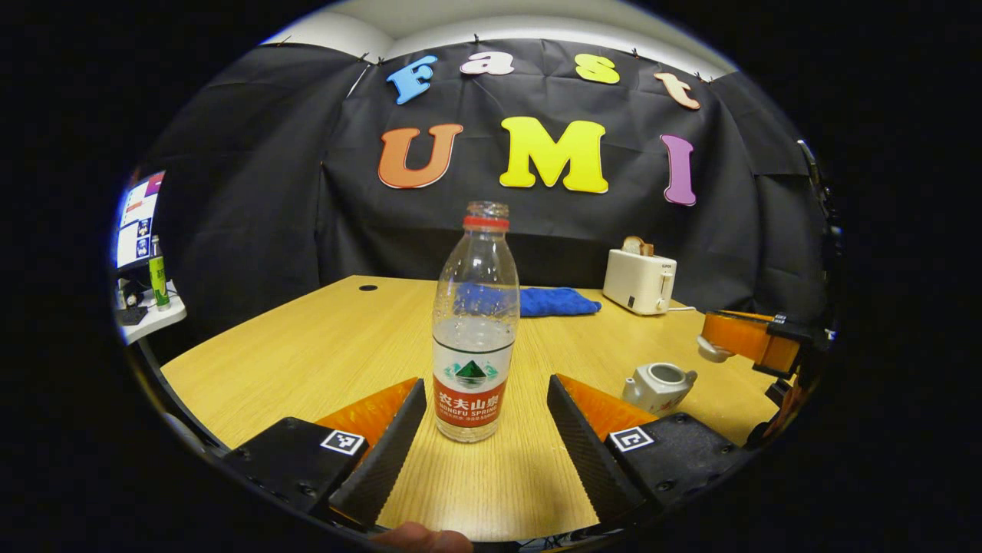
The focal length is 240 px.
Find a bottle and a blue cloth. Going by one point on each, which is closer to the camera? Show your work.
Bottle: pixel (476, 306), depth ~ 13.7 cm
Blue cloth: pixel (547, 302), depth ~ 49.6 cm
Depths: 13.7 < 49.6
Closer to the camera: bottle
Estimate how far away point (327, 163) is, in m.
0.677
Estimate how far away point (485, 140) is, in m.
0.638
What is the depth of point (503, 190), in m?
0.664
